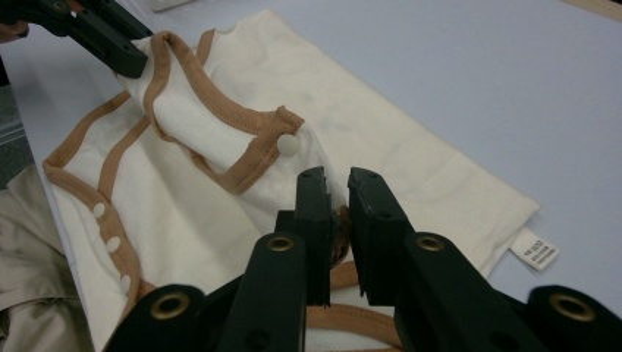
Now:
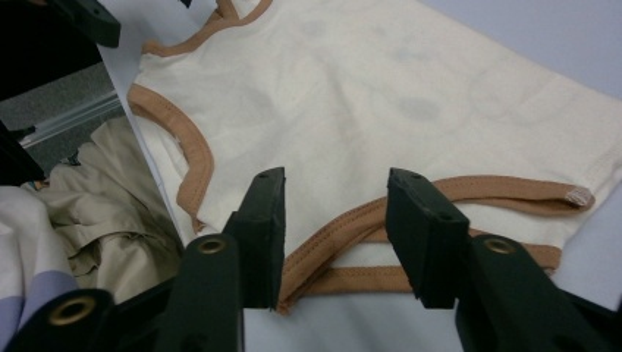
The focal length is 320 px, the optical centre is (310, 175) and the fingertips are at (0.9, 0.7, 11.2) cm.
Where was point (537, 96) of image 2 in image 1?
[439, 173]
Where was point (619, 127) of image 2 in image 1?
[501, 207]
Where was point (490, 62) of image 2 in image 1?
[402, 136]
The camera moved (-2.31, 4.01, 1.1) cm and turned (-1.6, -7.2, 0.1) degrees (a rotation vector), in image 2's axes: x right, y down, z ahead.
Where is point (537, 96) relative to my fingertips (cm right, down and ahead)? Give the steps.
Same point in image 1: (439, 173)
Lens distortion: small
Without the rotation = (439, 173) rotated by (1.6, 7.2, -0.1) degrees = (489, 163)
Disparity in y = 163 - 96 = 67 px
Pixels from centre = 163 - 175 = -12 px
Depth = (focal length · move down - pixels from centre · move ahead) / disparity = (320 · 4.01 - (-12) · 1.1) / 67 = (1283.2 - (-13.2)) / 67 = 1296.4 / 67 = 19.3 cm
Right of the camera ≈ 13.9 cm
Down from the camera ≈ -4.8 cm
From the fingertips = (right, down, depth) - fingertips = (13.9, -4.8, 19.3) - (0.9, 0.7, 11.2) = (13.0, -5.5, 8.1) cm
Would closing now pinch that exact spot? no
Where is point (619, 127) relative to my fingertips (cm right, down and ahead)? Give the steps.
Same point in image 1: (501, 207)
Lens distortion: small
Without the rotation = (501, 207) rotated by (1.6, 7.2, -0.1) degrees = (560, 200)
Disparity in y = 200 - 127 = 73 px
Pixels from centre = 200 - 175 = 25 px
Depth = (focal length · move down - pixels from centre · move ahead) / disparity = (320 · 4.01 - 25 · 1.1) / 73 = (1283.2 - 27.5) / 73 = 1255.7 / 73 = 17.2 cm
Right of the camera ≈ 16.8 cm
Down from the camera ≈ -2.6 cm
From the fingertips = (right, down, depth) - fingertips = (16.8, -2.6, 17.2) - (0.9, 0.7, 11.2) = (15.9, -3.3, 6.0) cm
Would closing now pinch that exact spot? no
